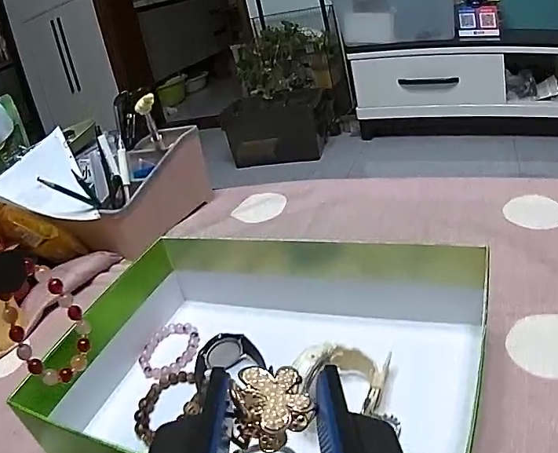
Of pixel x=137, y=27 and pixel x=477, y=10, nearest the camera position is pixel x=477, y=10.
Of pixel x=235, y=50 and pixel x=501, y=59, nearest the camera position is pixel x=501, y=59.
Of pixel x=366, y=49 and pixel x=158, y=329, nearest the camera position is pixel x=158, y=329.
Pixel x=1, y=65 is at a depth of 11.9 ft.
